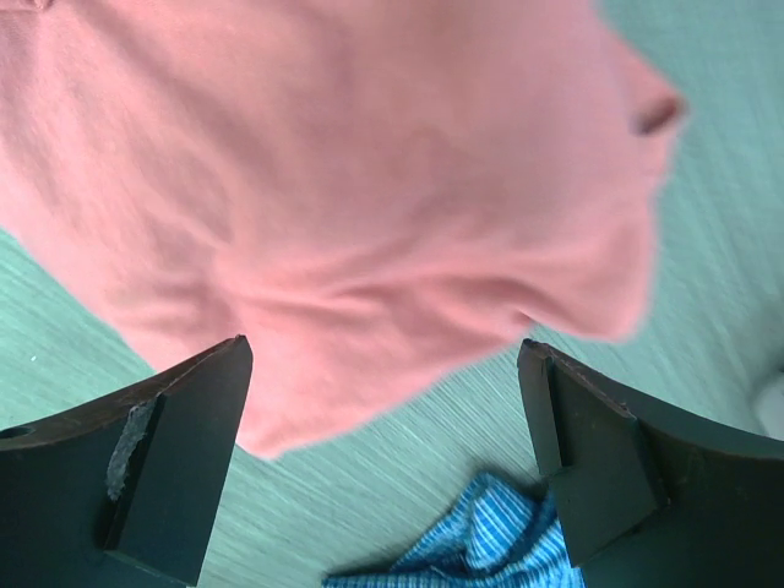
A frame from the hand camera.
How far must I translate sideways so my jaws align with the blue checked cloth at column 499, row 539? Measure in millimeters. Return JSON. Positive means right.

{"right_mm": 65}

